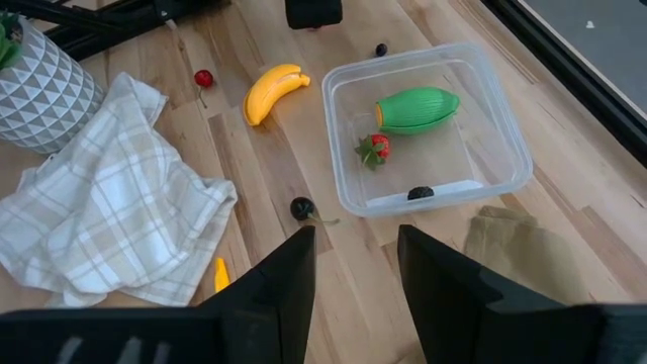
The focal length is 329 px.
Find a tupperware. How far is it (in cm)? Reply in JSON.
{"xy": [455, 162], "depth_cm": 35.9}
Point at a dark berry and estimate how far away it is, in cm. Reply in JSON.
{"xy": [422, 192], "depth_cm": 33.2}
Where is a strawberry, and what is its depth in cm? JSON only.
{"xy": [374, 149], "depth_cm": 34.5}
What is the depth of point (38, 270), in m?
0.333
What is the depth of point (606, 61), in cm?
135.1
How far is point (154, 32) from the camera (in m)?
0.520
